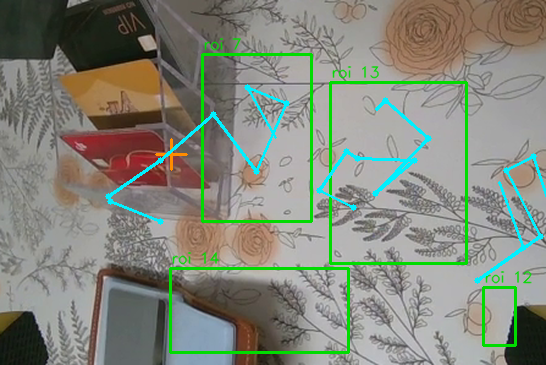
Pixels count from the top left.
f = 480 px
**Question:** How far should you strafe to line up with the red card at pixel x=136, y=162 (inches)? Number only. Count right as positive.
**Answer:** -3.2

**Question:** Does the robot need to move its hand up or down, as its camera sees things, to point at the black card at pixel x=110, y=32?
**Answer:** up

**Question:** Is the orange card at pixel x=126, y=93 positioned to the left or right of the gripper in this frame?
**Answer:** left

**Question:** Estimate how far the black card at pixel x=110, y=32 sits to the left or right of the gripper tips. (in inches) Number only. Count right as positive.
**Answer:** -3.5

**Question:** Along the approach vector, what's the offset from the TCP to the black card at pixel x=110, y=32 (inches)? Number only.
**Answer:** 7.8

